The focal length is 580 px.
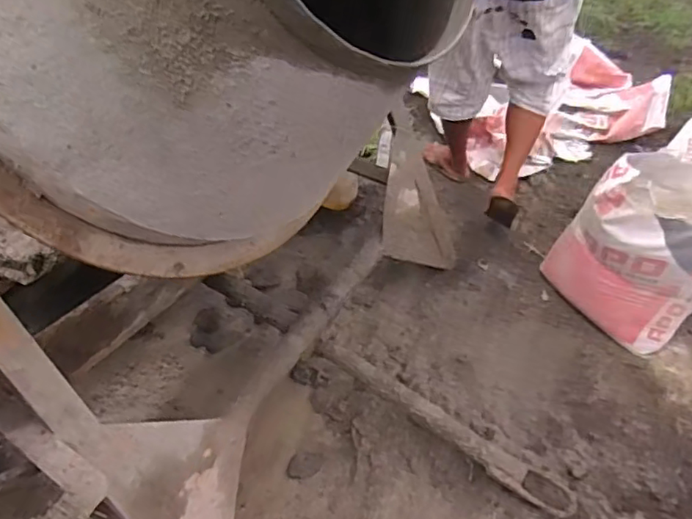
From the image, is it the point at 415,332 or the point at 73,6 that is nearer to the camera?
the point at 73,6

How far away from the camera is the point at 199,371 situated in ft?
4.864

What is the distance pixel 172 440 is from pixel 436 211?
2.950ft

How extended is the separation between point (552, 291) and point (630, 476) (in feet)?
1.626

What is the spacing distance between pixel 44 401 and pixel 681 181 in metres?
1.366

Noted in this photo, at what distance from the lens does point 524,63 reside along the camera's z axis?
154.4 cm

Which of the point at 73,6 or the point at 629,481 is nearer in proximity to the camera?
the point at 73,6

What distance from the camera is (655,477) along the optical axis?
1.320 meters

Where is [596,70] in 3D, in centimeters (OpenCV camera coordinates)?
(90.2, -68.9, 222.9)

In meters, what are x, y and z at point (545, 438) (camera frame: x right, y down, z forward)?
(0.421, 0.383, 1.325)

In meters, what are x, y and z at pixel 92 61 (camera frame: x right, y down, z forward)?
(-0.293, -0.230, 0.638)

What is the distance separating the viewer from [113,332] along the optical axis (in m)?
1.224

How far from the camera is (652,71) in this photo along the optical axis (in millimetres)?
2321

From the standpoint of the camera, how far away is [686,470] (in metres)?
1.328

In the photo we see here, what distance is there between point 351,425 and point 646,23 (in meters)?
2.103

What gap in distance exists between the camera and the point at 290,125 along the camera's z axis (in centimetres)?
73.7

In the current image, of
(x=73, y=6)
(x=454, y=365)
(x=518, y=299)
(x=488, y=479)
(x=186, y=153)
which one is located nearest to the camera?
(x=73, y=6)

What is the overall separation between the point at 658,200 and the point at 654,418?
0.486m

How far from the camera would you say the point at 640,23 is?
2.483m

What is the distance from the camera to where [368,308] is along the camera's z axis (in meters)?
1.579

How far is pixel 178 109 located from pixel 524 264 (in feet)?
4.148

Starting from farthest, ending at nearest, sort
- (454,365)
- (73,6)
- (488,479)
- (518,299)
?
(518,299) > (454,365) > (488,479) > (73,6)
